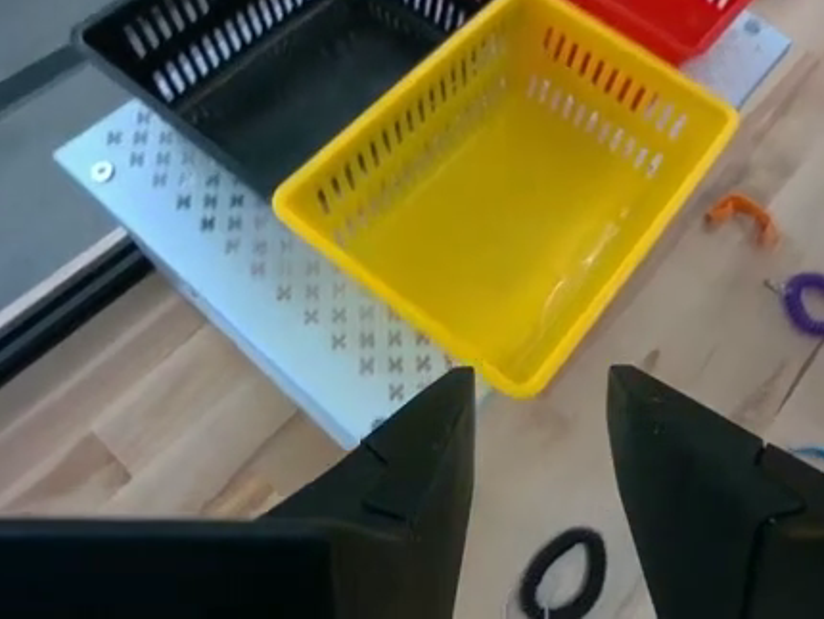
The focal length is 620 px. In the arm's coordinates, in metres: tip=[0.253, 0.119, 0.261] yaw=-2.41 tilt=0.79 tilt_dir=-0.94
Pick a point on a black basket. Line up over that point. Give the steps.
Black basket: at (263, 41)
Going straight down, the gripper lands at: (461, 514)
Error right in the picture: about -0.108 m
Error up in the picture: about 0.204 m
Picture right, in the arm's axes = (cos(yaw), sin(yaw)) = (cos(-2.41), sin(-2.41)) = (-0.744, -0.668)
Picture up, in the arm's axes = (-sin(yaw), cos(yaw)) = (0.668, -0.744)
Move = error right * picture right + error up * picture up = -0.108 * (-0.744, -0.668) + 0.204 * (0.668, -0.744) = (0.217, -0.080) m
Target = tip + move = (0.253, 0.119) + (0.217, -0.080) = (0.470, 0.039) m
Distance to move = sqrt(0.217^2 + (-0.080)^2) = 0.231 m
Lined up before the move (within 0.02 m)? 0.231 >= 0.02, so no
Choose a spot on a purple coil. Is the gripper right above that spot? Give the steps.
Purple coil: at (821, 328)
Going straight down, the gripper lands at: (461, 514)
Error right in the picture: about 0.246 m
Error up in the picture: about 0.122 m
Picture right, in the arm's axes = (cos(yaw), sin(yaw)) = (cos(-2.41), sin(-2.41)) = (-0.744, -0.668)
Picture up, in the arm's axes = (-sin(yaw), cos(yaw)) = (0.668, -0.744)
Move = error right * picture right + error up * picture up = 0.246 * (-0.744, -0.668) + 0.122 * (0.668, -0.744) = (-0.102, -0.255) m
Target = tip + move = (0.253, 0.119) + (-0.102, -0.255) = (0.151, -0.136) m
Distance to move = sqrt((-0.102)^2 + (-0.255)^2) = 0.275 m
Lined up (within 0.02 m)? 0.275 >= 0.02, so no
